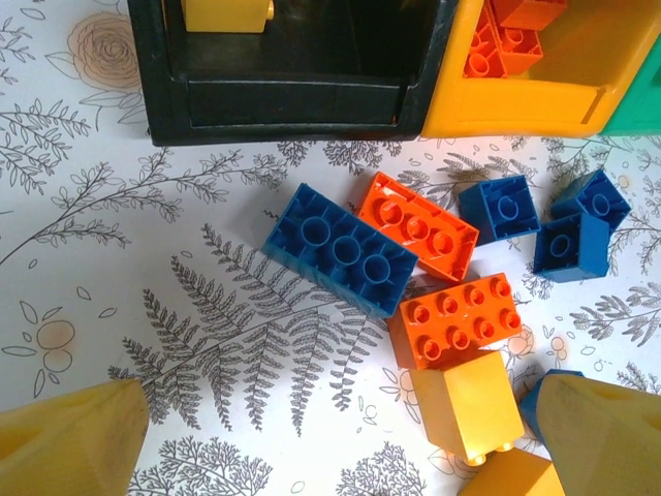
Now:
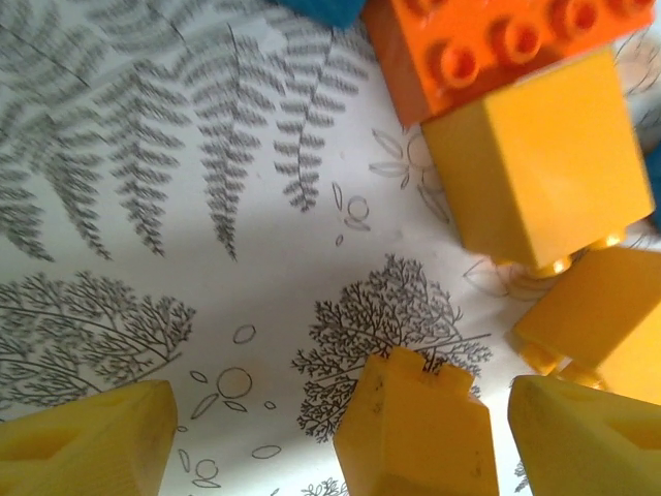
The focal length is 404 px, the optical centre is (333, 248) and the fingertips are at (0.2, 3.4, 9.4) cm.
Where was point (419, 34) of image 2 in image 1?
[414, 331]
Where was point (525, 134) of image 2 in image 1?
[461, 390]
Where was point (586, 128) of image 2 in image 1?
[490, 388]
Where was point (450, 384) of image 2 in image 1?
out of view
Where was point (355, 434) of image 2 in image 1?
out of view
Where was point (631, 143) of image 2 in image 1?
[511, 397]
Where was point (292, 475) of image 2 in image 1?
out of view
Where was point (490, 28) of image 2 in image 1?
[446, 331]
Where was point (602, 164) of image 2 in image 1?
[498, 407]
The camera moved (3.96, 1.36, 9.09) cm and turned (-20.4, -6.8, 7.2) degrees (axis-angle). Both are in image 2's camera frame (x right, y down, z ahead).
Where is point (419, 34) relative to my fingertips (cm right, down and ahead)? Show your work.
Match in image 1: (414, 331)
Lens distortion: small
Corrected for the turn = (414, 331) rotated by (20.4, 6.8, -7.2) degrees = (466, 172)
Parallax in y = 172 - 34 = 138 px
Pixels from centre = 172 - 248 = -76 px
Depth = (focal length * move down - pixels from centre * move ahead) / parallax = (404 * 1.36 - (-76) * 9.09) / 138 = (549.44 - (-690.84)) / 138 = 1240.28 / 138 = 9.0 cm
Right of the camera = (x - centre x) * depth / focal length = (419 - 333) * 9.0 / 404 = 1.9 cm
Down from the camera = (y - centre y) * depth / focal length = (34 - 248) * 9.0 / 404 = -4.8 cm
From the fingertips = (right, down, depth) - fingertips = (1.9, -4.8, 9.0) - (0.2, 3.4, 9.4) = (1.7, -8.2, -0.4) cm
Between the fingers? no
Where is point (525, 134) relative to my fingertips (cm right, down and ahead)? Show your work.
Match in image 1: (461, 390)
Lens distortion: small
Corrected for the turn = (461, 390) rotated by (20.4, 6.8, -7.2) degrees = (516, 224)
Parallax in y = 224 - 134 = 90 px
Pixels from centre = 224 - 248 = -24 px
Depth = (focal length * move down - pixels from centre * move ahead) / parallax = (404 * 1.36 - (-24) * 9.09) / 90 = (549.44 - (-218.16)) / 90 = 767.6 / 90 = 8.5 cm
Right of the camera = (x - centre x) * depth / focal length = (525 - 333) * 8.5 / 404 = 4.0 cm
Down from the camera = (y - centre y) * depth / focal length = (134 - 248) * 8.5 / 404 = -2.4 cm
From the fingertips = (right, down, depth) - fingertips = (4.0, -2.4, 8.5) - (0.2, 3.4, 9.4) = (3.8, -5.8, -0.9) cm
Between the fingers? no
